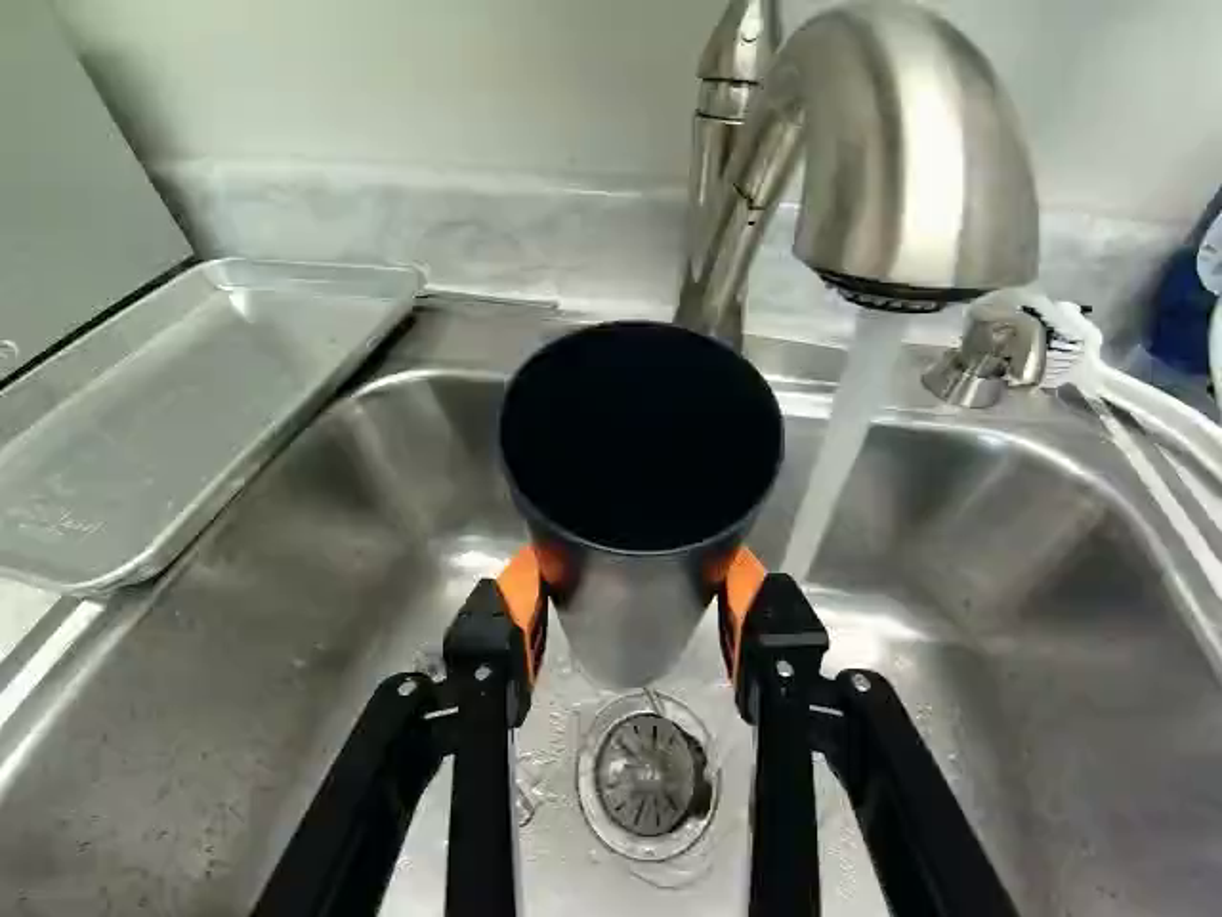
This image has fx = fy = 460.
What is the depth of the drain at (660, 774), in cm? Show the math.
Real span ~ 10.3 cm
Endpoints: (580, 791), (707, 765)
Span in pixels = sqrt((707 - 580)**2 + (791 - 765)**2) = 130 px
Distance = focal length * real span / span in pixels = 460 * 10.3 / 130 = 36.4 cm
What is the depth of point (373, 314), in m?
0.401
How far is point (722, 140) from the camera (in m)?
0.246
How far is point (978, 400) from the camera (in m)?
0.325
